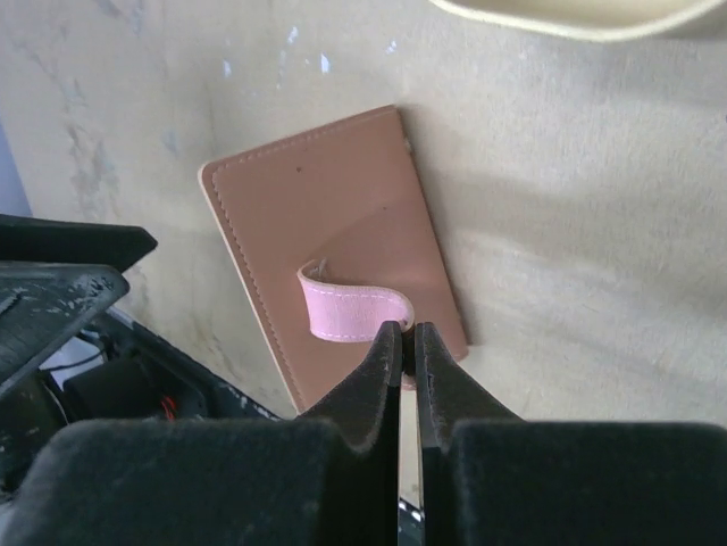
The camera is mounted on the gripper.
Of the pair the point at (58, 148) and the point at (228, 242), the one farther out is the point at (58, 148).
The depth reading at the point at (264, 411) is 36.0 cm.
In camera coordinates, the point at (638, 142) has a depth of 13.6 cm.
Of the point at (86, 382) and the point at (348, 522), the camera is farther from the point at (86, 382).
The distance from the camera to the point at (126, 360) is 45.0 cm.
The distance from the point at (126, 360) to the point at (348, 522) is 45.7 cm.
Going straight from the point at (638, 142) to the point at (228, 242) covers 12.7 cm.
